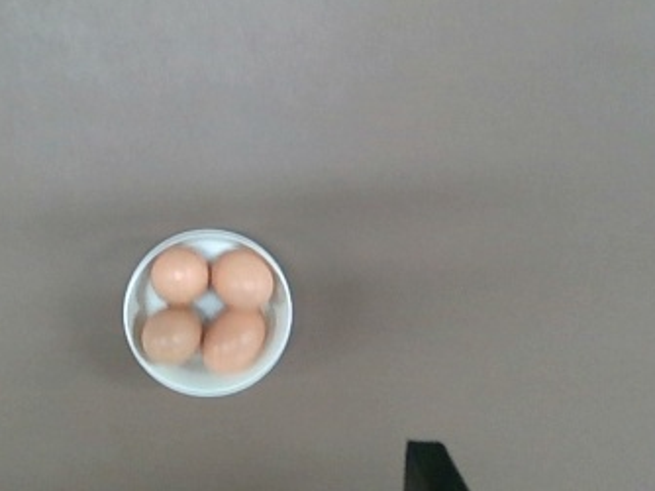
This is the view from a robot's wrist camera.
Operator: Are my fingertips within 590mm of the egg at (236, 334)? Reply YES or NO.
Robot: YES.
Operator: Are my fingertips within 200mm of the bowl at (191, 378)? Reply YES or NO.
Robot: NO.
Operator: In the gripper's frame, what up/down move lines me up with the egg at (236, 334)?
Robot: Down: 93mm.
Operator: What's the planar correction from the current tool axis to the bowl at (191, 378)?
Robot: Left: 20mm / down: 129mm.
